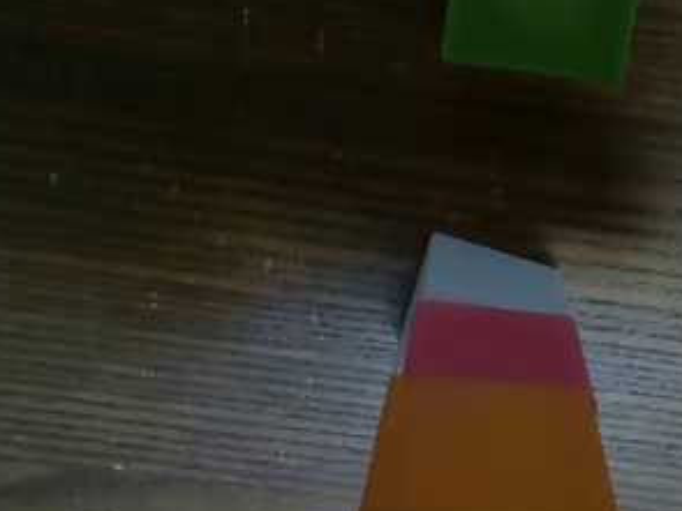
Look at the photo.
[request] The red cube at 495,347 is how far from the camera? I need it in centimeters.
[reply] 10.4
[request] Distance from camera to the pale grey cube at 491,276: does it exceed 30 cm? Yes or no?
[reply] no
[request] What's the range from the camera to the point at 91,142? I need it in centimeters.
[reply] 14.6
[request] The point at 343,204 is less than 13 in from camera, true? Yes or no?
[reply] yes
